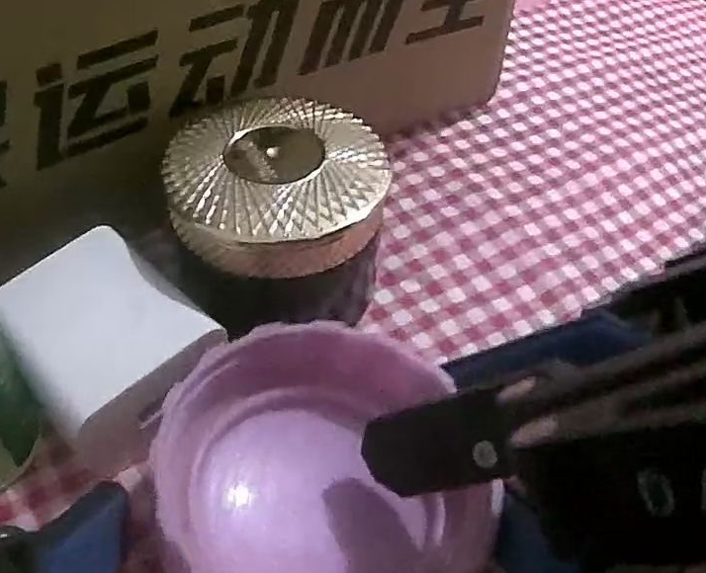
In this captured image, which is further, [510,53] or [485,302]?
[510,53]

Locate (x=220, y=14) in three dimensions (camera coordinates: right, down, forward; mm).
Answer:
(-33, -70, 179)

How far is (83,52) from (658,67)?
258 millimetres

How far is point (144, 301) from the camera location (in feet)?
0.551

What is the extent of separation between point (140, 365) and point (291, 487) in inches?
1.67

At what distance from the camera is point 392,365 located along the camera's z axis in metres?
0.158

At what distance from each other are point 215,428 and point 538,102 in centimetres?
19.3

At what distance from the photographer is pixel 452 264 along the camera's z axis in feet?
0.716

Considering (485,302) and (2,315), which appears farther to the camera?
(485,302)

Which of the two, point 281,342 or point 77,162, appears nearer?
point 281,342

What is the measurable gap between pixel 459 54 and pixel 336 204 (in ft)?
0.343

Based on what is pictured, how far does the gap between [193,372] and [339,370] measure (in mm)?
32

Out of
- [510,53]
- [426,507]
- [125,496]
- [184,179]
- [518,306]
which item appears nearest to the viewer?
[125,496]

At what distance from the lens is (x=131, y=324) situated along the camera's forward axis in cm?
16.4

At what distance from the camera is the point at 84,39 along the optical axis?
15.9cm

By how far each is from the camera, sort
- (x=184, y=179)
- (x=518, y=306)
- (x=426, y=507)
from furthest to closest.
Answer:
(x=518, y=306), (x=184, y=179), (x=426, y=507)

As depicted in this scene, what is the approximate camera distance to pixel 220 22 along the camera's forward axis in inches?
7.10

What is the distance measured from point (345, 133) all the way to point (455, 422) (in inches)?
3.38

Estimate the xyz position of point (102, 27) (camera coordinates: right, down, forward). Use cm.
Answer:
(-5.8, -6.2, 16.0)

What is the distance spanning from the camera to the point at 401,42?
0.741 feet

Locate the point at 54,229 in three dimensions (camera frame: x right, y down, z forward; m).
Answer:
(-0.083, -0.016, 0.194)

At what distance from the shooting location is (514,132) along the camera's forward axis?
26.8 centimetres

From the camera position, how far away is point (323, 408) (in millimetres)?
164
